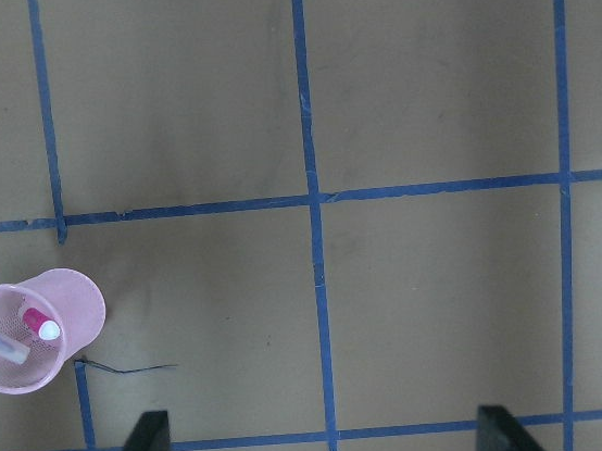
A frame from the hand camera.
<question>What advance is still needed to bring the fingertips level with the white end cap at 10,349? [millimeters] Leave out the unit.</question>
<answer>237</answer>
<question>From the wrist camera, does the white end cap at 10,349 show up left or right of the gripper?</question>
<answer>left</answer>
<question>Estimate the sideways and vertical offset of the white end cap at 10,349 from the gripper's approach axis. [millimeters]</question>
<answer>230 to the left, 52 down</answer>
